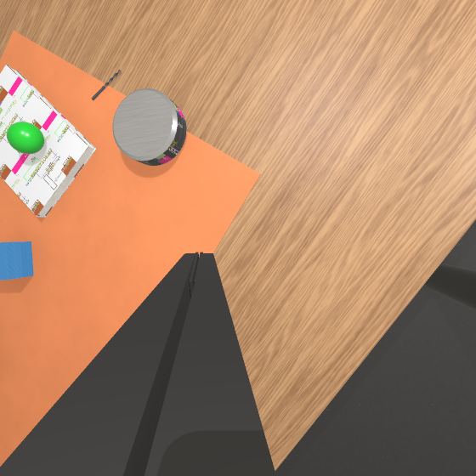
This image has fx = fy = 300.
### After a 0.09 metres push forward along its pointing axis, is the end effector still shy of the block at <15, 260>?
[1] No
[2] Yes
[2]

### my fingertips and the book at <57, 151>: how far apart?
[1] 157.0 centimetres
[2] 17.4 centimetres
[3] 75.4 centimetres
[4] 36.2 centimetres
[4]

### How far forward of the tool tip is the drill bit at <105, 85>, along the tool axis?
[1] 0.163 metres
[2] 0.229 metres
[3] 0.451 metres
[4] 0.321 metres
[4]

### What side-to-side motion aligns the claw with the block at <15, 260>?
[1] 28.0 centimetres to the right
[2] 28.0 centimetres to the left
[2]

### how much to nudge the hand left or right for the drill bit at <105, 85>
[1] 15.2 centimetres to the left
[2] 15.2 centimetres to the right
[1]

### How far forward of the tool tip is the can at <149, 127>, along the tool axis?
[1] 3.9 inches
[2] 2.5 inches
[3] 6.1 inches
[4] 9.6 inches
[4]

